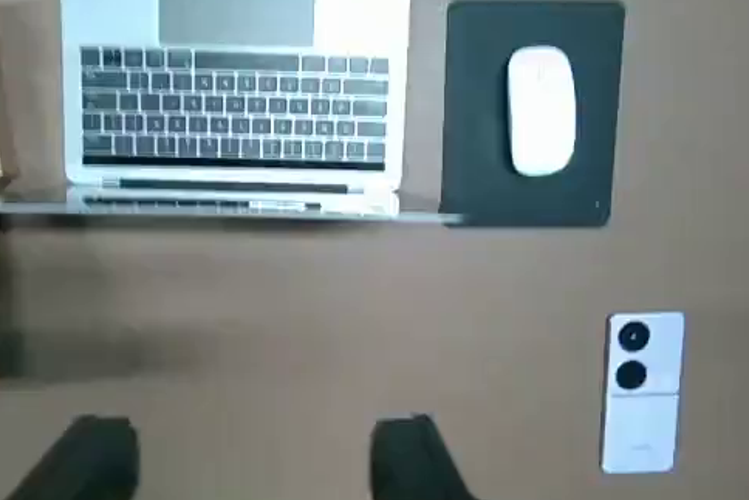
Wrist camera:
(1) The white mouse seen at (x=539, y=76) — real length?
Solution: 4.5 inches or so.
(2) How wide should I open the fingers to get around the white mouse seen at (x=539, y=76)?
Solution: Around 2.3 inches, I'd say.
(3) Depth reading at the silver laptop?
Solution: The camera is 20.9 inches from the silver laptop.
